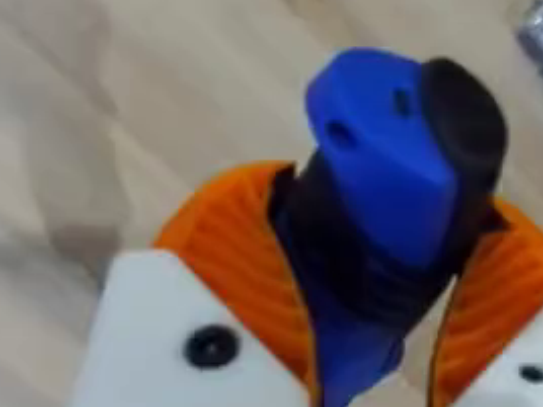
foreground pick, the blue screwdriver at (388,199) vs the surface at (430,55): the blue screwdriver at (388,199)
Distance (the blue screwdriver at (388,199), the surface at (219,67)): 33.5 centimeters
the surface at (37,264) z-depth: 45.2 centimeters
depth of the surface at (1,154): 44.3 centimeters
